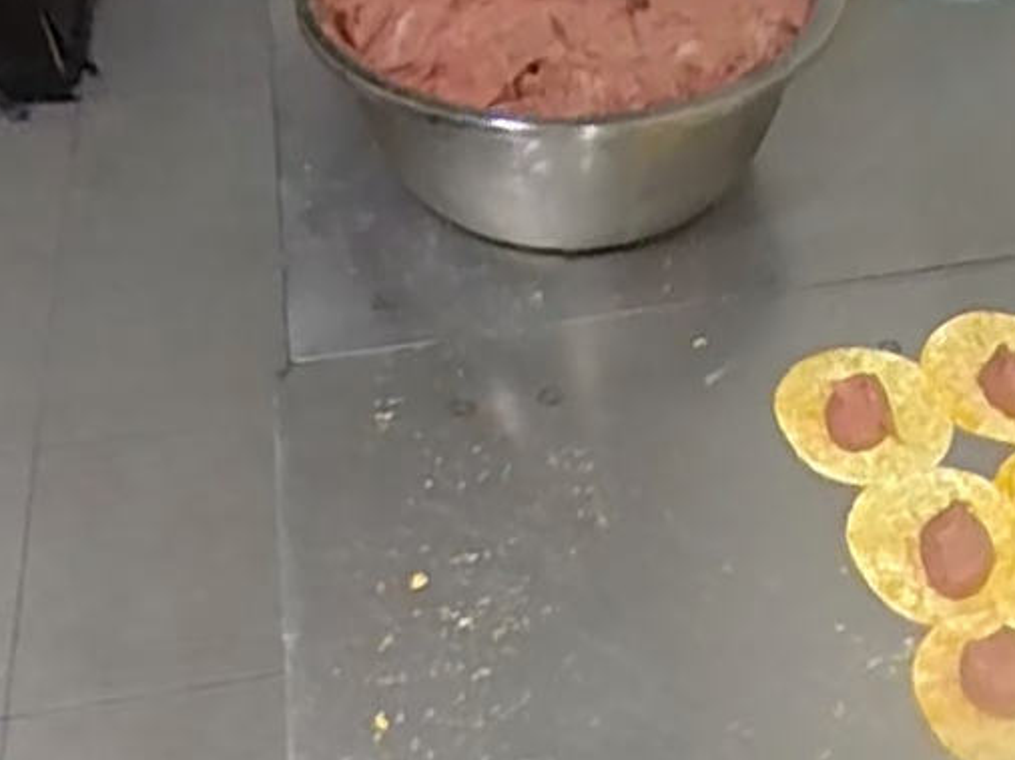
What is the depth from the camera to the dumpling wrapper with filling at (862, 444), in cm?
60.9
